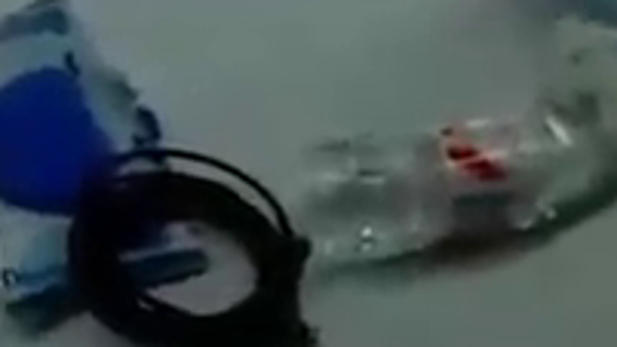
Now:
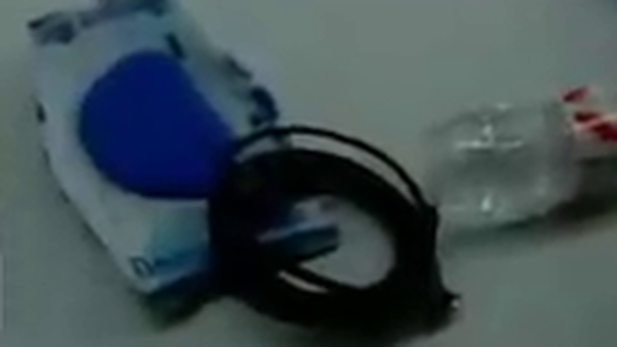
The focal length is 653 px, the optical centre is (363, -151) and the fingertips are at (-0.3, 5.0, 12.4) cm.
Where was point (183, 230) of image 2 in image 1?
[53, 246]
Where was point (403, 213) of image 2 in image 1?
[270, 242]
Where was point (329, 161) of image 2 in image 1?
[201, 185]
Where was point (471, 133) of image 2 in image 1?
[332, 165]
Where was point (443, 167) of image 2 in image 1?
[309, 198]
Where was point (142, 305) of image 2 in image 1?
[13, 316]
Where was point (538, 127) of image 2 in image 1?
[408, 162]
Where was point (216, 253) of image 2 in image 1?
[75, 271]
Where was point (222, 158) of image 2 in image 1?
[95, 176]
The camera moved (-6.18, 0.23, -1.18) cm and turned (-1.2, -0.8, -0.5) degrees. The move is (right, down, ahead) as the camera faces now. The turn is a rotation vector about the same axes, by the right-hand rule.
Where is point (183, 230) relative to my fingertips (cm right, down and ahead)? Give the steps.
Match in image 1: (53, 246)
Lens distortion: too large to triangulate
Depth ≈ 27.8 cm
Right of the camera ≈ -9.0 cm
Down from the camera ≈ 19.1 cm
From the fingertips = (right, down, depth) - fingertips = (-9.0, 19.1, 27.8) - (-0.3, 5.0, 12.4) = (-8.7, 14.1, 15.4) cm
Between the fingers? no
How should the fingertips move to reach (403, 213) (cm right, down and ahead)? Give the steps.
Match in image 1: (270, 242)
Lens distortion: too large to triangulate
Depth ≈ 28.4 cm
Right of the camera ≈ 2.0 cm
Down from the camera ≈ 17.8 cm
From the fingertips = (right, down, depth) - fingertips = (2.0, 17.8, 28.4) - (-0.3, 5.0, 12.4) = (2.3, 12.8, 16.0) cm
Between the fingers? no
